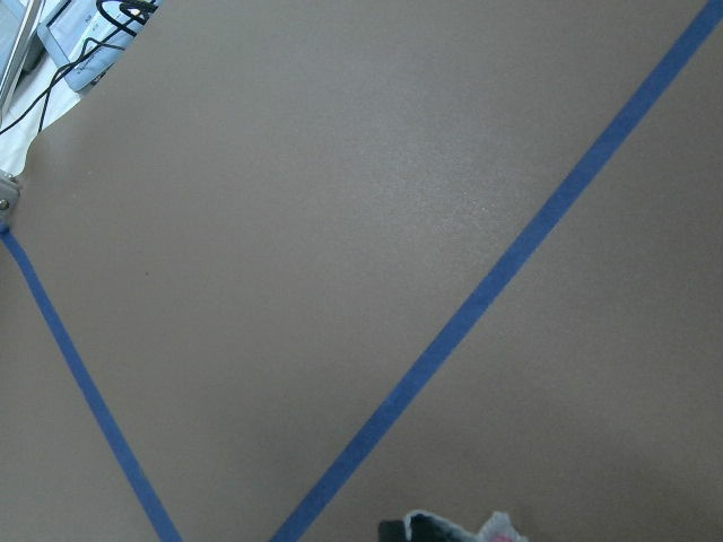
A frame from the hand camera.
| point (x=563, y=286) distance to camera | 21.8 centimetres |
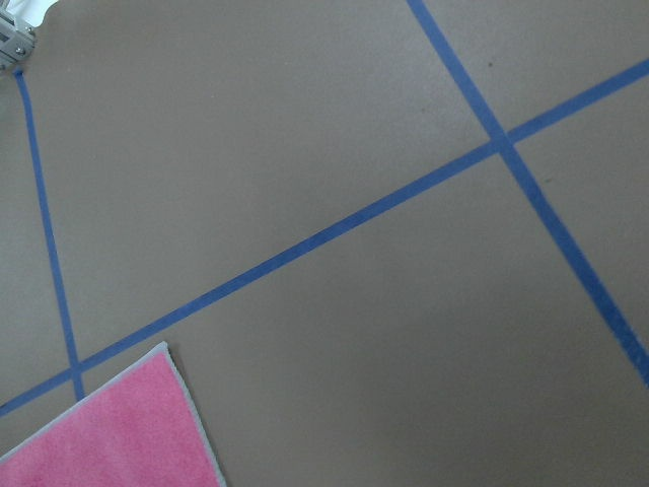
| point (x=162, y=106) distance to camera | 44.1 centimetres |
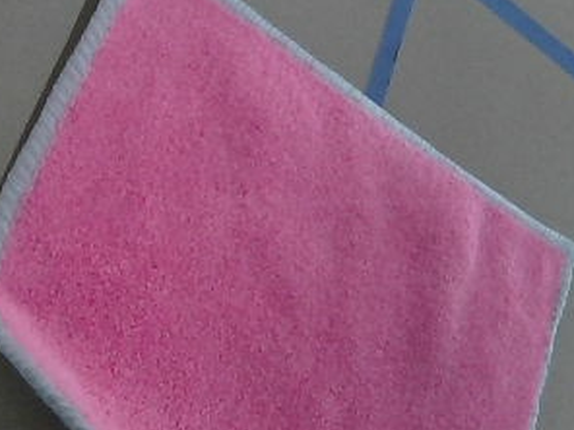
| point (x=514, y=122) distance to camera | 38.4 centimetres |
